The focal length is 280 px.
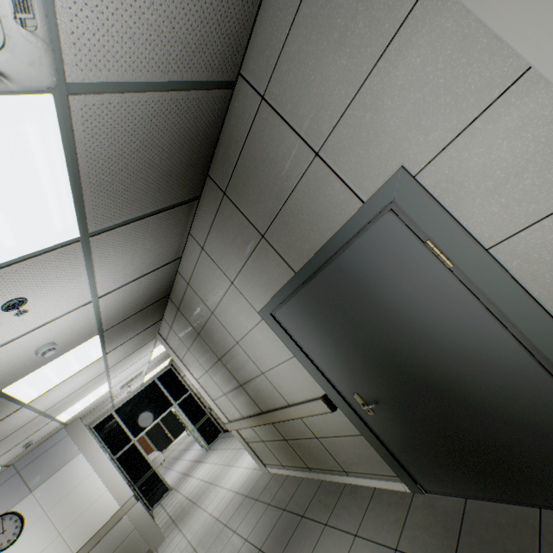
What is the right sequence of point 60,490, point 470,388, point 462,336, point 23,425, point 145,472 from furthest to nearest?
1. point 145,472
2. point 60,490
3. point 23,425
4. point 470,388
5. point 462,336

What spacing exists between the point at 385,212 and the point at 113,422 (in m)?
11.1

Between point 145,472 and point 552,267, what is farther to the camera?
point 145,472

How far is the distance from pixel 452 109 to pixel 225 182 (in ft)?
5.18

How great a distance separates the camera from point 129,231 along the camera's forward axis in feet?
7.07

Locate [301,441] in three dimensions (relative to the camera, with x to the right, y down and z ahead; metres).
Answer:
(0.32, 2.15, 3.61)

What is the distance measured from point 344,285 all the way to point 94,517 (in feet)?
24.9

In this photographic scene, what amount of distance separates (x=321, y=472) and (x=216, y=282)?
113 inches

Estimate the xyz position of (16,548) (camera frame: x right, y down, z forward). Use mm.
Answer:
(-4846, 5071, 5160)

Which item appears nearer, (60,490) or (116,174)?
(116,174)

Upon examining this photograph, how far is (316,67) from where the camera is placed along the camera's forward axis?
141 cm

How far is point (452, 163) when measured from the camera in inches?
48.9

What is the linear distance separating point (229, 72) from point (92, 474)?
26.4 ft

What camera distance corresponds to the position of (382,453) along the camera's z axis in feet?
8.39

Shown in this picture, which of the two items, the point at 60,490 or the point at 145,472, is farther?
the point at 145,472

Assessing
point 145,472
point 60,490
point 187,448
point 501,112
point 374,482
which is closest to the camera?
point 501,112

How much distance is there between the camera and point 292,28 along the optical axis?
4.58 ft

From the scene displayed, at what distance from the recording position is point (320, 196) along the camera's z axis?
175 cm

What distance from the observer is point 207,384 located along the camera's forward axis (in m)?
4.99

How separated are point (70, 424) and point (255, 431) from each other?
474 cm

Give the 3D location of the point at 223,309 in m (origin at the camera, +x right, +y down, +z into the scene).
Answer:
(-0.63, 0.39, 3.27)

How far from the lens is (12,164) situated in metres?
1.20

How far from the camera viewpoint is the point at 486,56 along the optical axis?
3.38 ft
